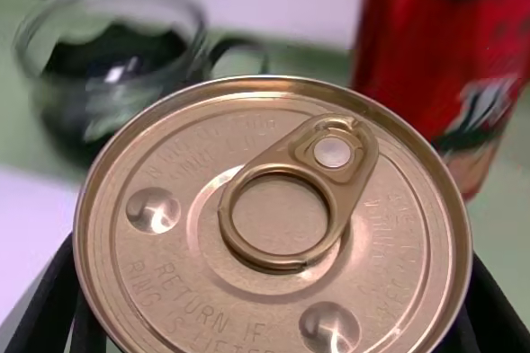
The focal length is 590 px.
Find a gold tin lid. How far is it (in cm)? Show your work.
Location: (274, 238)
Opposite edges: (74, 245), (471, 245)
Size in pixels = 471 - 74 = 397 px
Real size ≈ 6.7 cm
Depth = focal length * real size / size in pixels = 590 * 6.7 / 397 = 10.0 cm
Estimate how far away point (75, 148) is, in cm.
23.2
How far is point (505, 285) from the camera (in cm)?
20.7
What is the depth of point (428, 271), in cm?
9.6
